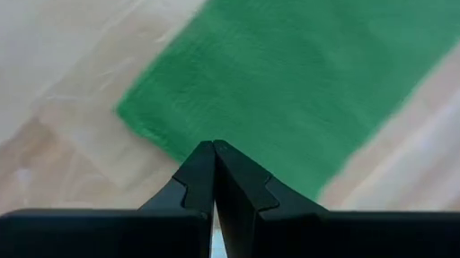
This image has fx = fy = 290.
**How far to go forward till I'm level with the green fabric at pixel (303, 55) (centimetres)? Digits only.**
2.0

**What translation, sideways and vertical only, points the jaws at the green fabric (centimetres)?**
3.6 right, then 3.4 up

